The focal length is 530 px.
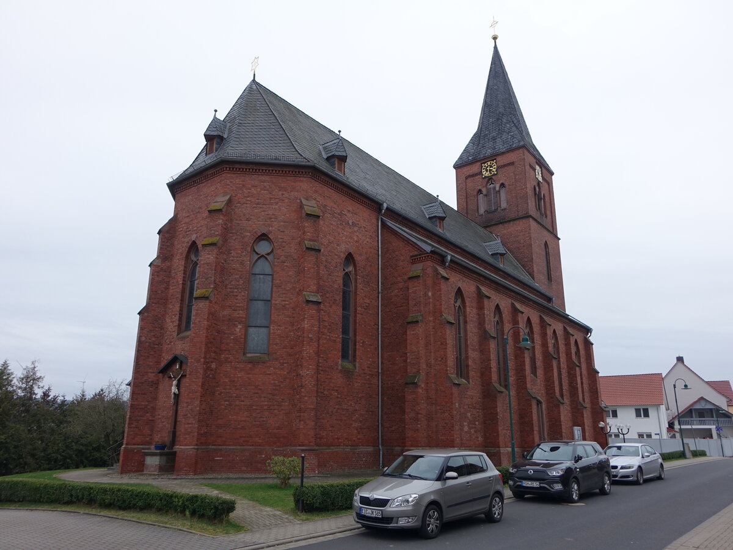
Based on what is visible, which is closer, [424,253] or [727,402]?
[424,253]

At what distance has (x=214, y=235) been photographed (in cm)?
1847

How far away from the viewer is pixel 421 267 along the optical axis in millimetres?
21094

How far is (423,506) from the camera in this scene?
389 inches

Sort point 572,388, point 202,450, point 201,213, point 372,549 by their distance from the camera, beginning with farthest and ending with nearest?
point 572,388, point 201,213, point 202,450, point 372,549

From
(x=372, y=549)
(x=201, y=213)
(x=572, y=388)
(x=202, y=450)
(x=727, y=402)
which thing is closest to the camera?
(x=372, y=549)

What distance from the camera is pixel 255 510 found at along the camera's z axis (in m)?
11.6

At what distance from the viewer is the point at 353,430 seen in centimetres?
1906

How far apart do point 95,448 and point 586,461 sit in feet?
79.6

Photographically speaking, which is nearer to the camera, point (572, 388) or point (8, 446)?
point (8, 446)

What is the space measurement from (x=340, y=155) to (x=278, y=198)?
4.13 meters

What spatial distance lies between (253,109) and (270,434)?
13.3m

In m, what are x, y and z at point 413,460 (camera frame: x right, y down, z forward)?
(1.03, 4.03, 11.59)

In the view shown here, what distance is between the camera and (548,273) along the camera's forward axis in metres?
39.6

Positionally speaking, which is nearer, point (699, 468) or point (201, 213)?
point (201, 213)

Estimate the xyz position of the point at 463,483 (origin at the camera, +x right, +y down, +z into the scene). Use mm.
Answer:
(2014, 4326, 11078)

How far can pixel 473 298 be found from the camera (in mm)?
24188

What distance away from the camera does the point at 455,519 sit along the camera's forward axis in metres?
10.8

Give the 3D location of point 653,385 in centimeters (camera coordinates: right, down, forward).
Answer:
(3116, 1198, 5788)

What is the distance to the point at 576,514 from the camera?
485 inches

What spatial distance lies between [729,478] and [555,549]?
1818cm

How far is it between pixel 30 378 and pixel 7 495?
21.5 meters

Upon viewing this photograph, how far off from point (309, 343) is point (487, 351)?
9.59 meters
